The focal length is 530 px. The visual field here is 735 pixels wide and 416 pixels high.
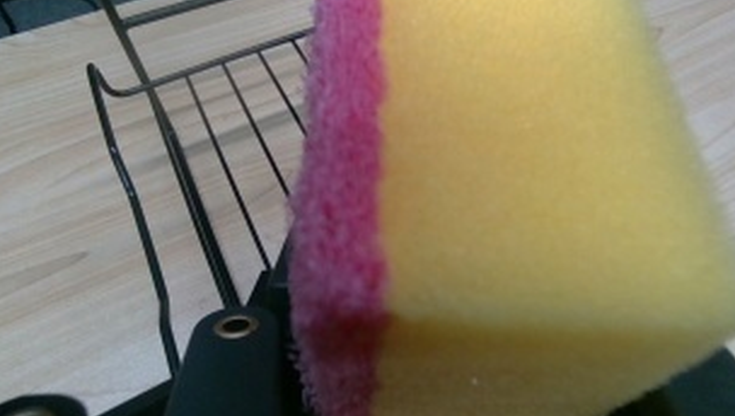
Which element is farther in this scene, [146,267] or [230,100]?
[230,100]

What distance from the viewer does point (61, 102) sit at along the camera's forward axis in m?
0.282

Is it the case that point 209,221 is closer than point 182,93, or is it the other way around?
point 209,221

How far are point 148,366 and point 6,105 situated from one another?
0.591 feet

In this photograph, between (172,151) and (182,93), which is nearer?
(172,151)

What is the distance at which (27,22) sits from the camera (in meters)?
1.370

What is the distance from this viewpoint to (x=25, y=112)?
279 mm

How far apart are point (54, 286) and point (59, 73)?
0.138 meters

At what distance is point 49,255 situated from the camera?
23.0 cm

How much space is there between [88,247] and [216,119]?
3.44 inches

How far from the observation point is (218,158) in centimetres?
25.7

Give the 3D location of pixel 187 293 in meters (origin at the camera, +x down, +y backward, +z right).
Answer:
(0.036, -0.218, -0.075)

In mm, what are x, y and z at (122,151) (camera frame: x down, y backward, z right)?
(-28, -262, -122)

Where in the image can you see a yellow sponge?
[535, 226]

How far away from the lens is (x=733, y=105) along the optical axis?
26.8cm

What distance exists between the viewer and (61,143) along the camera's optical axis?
0.266 m

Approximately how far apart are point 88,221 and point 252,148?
0.082 metres

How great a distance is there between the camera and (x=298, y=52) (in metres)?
0.297
